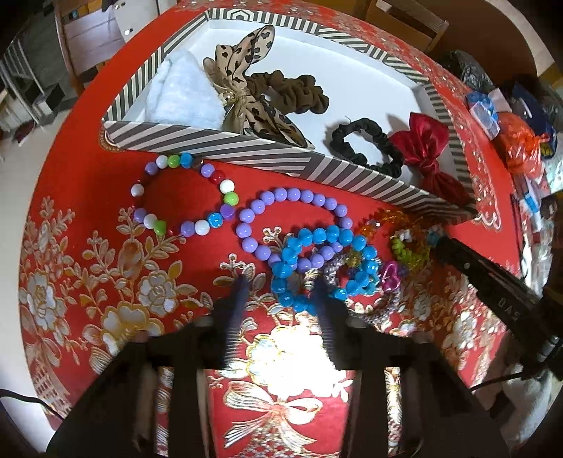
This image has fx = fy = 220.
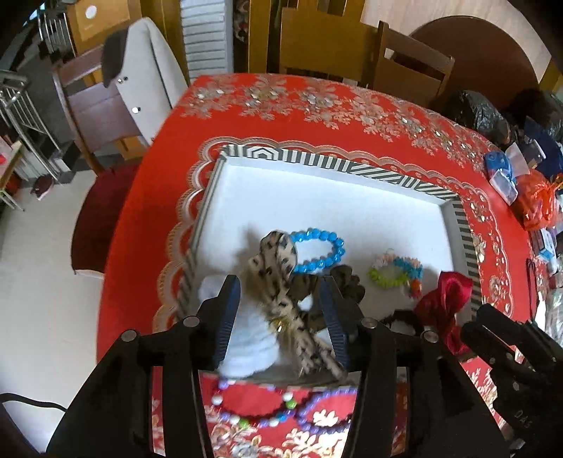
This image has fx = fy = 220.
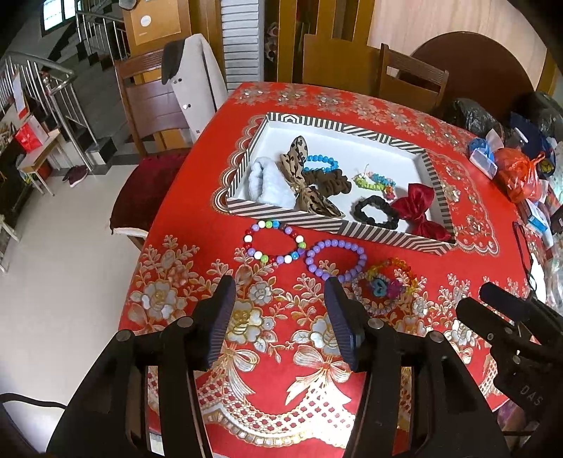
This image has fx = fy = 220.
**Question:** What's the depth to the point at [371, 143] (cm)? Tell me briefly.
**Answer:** Maybe 37.6 cm.

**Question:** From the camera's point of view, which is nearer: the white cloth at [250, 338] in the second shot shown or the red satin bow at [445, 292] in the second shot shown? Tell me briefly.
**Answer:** The white cloth.

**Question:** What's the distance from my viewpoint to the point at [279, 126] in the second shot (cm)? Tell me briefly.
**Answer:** 30.0 cm or so.

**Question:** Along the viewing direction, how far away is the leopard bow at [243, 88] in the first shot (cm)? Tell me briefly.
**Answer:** 14.0 cm from the camera.

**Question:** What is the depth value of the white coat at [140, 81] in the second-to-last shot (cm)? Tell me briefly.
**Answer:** Close to 43.8 cm.

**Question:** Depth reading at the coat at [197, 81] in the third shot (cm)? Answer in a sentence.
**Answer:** I'd say 65.0 cm.

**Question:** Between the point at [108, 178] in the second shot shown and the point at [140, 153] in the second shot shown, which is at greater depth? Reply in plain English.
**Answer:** Looks like the point at [140, 153] in the second shot shown.

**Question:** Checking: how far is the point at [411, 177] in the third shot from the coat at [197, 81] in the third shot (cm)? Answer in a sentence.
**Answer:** It comes to 79.8 cm.

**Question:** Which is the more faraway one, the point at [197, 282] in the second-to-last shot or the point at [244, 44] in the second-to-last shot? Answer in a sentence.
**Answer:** My answer is the point at [244, 44] in the second-to-last shot.

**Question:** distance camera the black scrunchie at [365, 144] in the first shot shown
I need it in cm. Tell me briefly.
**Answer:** Estimated at 17.5 cm.

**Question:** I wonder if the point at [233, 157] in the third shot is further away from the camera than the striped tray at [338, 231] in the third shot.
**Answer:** Yes.

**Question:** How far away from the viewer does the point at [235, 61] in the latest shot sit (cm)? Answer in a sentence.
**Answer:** It's 84.3 cm away.

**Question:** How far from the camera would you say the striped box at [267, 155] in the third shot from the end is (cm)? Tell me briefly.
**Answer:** Depth: 12.6 cm.

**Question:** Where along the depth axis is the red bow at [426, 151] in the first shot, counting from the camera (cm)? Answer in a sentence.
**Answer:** It's 16.8 cm away.

